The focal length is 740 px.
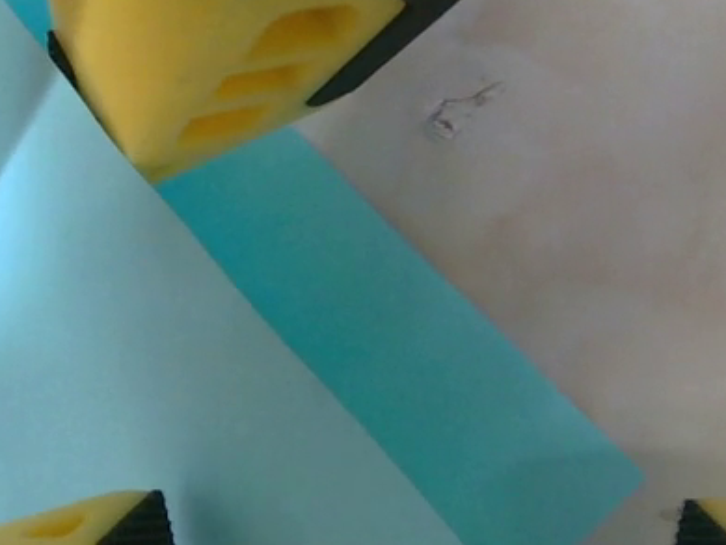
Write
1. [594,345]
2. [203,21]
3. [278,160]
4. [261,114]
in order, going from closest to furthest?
1. [203,21]
2. [261,114]
3. [594,345]
4. [278,160]

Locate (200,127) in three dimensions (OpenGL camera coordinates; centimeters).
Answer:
(-1.9, 1.7, -8.6)

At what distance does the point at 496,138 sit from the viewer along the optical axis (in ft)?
0.386

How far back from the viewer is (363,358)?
0.124m

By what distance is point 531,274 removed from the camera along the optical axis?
0.114 metres

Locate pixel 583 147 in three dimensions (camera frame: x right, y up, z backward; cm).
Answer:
(3.5, 2.0, -11.2)

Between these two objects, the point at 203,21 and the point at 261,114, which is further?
the point at 261,114

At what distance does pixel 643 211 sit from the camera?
10.8 centimetres

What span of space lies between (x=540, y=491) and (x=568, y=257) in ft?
0.120

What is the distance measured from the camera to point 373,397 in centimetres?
12.3

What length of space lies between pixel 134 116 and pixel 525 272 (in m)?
0.063

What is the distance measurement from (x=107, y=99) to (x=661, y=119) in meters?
0.078

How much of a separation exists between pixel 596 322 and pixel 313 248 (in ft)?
0.163

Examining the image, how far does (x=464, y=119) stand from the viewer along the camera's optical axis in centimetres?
12.0

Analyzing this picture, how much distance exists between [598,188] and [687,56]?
0.024 meters

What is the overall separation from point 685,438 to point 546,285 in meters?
0.030

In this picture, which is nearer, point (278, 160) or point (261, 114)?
point (261, 114)

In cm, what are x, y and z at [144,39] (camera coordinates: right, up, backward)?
(-2.1, 2.3, -7.3)

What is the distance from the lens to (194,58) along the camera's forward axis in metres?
0.067

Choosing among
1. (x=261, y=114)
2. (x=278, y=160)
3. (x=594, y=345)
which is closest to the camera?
(x=261, y=114)

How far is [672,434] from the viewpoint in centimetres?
10.5

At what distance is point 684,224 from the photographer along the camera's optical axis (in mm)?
106

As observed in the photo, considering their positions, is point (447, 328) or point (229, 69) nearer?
point (229, 69)
